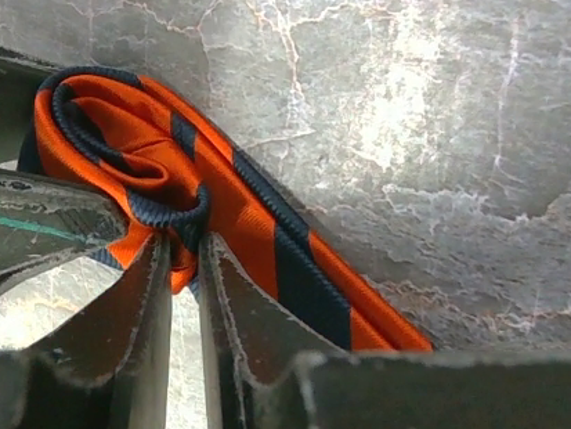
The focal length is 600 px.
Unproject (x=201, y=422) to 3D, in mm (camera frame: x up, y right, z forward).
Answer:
(-59, -25, 173)

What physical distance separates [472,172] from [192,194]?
62 millimetres

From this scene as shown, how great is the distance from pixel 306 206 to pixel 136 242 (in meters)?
0.041

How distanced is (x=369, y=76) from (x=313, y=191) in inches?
1.13

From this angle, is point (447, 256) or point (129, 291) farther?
point (447, 256)

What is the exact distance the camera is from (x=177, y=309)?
16.7 centimetres

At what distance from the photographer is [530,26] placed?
0.364 ft

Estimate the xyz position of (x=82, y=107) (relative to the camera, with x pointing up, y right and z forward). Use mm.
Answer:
(27, -51, 142)

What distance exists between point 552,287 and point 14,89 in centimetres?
12.8

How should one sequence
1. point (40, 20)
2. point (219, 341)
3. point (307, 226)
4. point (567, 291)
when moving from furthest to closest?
1. point (40, 20)
2. point (307, 226)
3. point (567, 291)
4. point (219, 341)

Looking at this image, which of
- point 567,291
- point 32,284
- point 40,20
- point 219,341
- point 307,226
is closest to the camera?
point 219,341

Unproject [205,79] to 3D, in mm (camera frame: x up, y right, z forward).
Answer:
(34, -20, 147)

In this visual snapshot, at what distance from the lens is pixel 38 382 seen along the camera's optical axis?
3.8 centimetres

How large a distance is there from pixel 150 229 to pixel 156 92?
1.49 inches

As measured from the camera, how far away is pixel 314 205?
0.140 metres

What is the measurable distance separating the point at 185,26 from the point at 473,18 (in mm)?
68

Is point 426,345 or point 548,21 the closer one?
point 548,21

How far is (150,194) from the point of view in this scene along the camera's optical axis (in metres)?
0.137

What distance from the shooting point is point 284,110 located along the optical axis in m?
0.138

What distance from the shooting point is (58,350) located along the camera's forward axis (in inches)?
2.89

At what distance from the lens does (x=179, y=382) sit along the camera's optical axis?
174 millimetres

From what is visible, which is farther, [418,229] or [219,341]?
[418,229]

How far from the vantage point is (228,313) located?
0.094 metres
